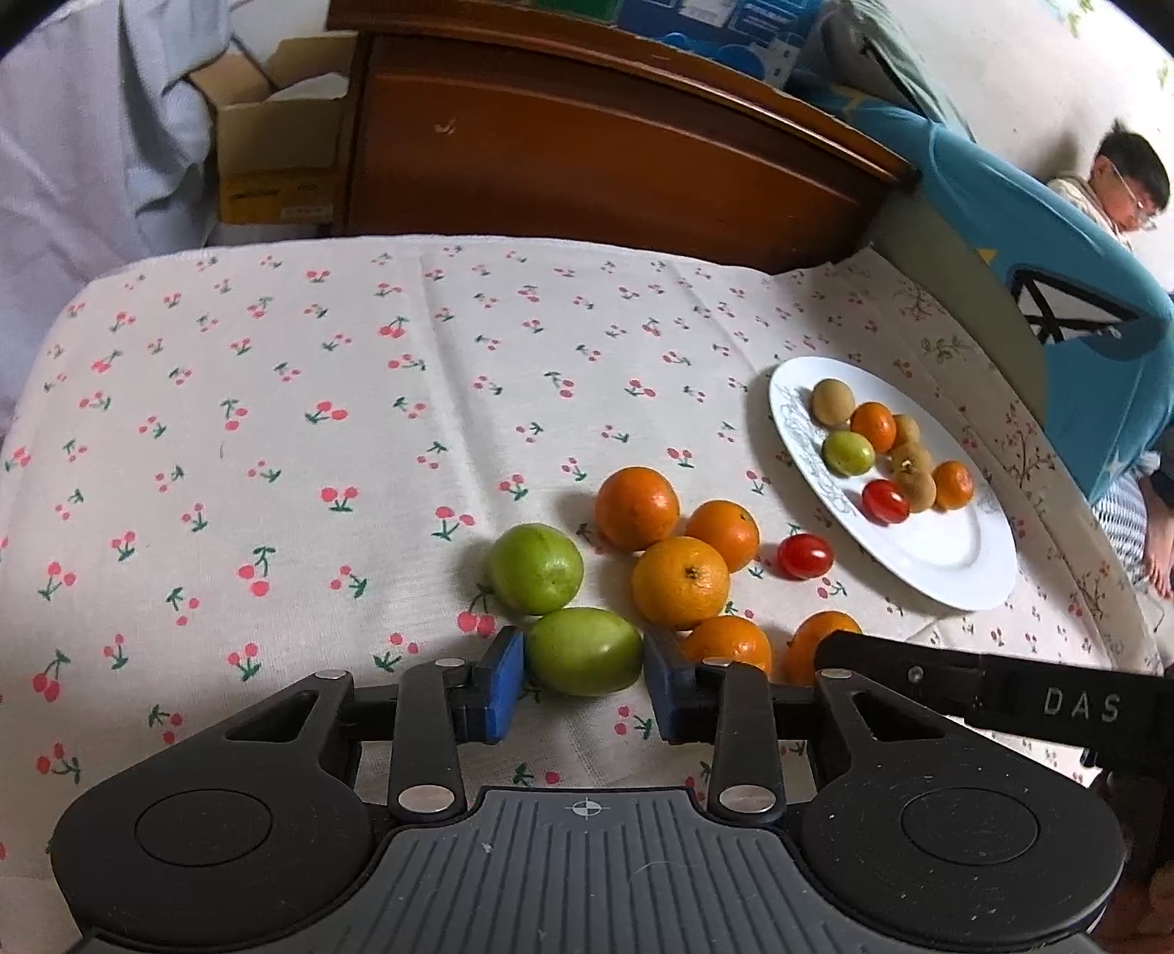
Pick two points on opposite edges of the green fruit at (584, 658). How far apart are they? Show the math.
True span ≈ 2.5 cm
Opposite edges: (584, 607), (584, 697)
Span in pixels = 697 − 607 = 90 px
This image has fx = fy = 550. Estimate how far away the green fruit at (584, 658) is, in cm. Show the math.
Distance = focal length × true span / span in pixels = 550 × 2.5 / 90 = 15.3 cm
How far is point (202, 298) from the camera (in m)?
0.222
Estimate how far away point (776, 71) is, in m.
0.434
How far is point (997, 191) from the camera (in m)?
0.291
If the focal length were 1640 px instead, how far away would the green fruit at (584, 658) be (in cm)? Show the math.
Distance = focal length × true span / span in pixels = 1640 × 2.5 / 90 = 45.6 cm
